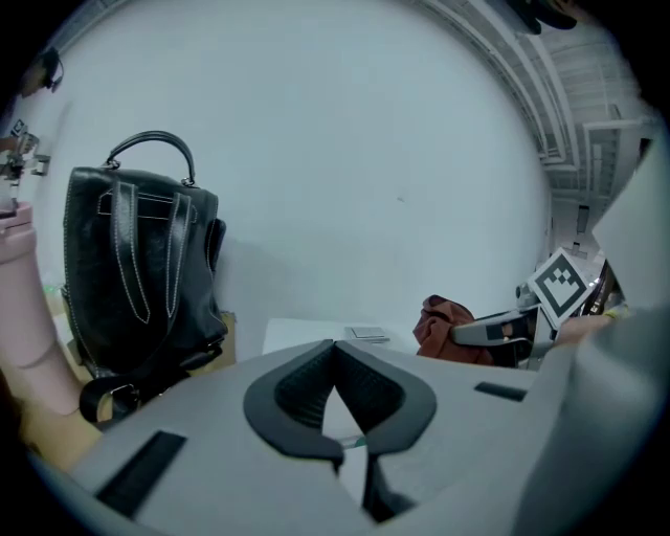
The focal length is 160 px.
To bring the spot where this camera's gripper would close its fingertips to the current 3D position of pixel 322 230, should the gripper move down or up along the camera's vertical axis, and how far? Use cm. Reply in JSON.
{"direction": "up", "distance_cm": 14.0}

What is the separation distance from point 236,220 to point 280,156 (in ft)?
0.598

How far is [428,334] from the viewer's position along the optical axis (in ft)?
0.659

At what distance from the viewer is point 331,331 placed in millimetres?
294

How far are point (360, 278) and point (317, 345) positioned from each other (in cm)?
34.7

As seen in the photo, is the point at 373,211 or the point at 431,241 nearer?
the point at 373,211

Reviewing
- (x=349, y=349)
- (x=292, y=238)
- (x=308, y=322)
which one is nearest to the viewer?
(x=349, y=349)

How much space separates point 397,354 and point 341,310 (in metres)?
0.363

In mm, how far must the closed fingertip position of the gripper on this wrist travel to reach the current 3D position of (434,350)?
168

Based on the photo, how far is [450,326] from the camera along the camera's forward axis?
18.3cm

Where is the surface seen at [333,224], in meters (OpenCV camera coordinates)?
(-0.003, -0.103, 0.385)

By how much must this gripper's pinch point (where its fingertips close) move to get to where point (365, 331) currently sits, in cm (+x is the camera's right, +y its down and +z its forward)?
(5.4, 7.7, 18.7)

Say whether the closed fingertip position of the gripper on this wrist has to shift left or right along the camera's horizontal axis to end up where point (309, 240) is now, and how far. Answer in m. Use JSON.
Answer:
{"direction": "left", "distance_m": 0.069}

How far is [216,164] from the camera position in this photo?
28.2 centimetres

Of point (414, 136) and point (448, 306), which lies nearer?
point (448, 306)

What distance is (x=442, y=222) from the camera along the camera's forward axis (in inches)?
18.55

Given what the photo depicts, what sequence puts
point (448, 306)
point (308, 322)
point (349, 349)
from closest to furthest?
point (349, 349) < point (448, 306) < point (308, 322)

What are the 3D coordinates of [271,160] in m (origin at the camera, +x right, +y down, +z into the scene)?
(-0.147, -0.247, 0.315)

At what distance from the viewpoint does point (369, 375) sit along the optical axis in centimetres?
7.1

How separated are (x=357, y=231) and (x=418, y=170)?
28.9 centimetres

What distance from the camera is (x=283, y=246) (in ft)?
1.203

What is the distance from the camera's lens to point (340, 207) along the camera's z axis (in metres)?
0.381

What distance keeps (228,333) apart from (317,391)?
1.174ft

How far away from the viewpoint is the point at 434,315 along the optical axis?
209 millimetres

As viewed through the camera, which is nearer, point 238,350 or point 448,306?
point 448,306

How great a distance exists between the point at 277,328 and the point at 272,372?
0.224 metres

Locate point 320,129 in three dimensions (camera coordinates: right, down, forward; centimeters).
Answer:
(-3.4, -34.4, 32.2)
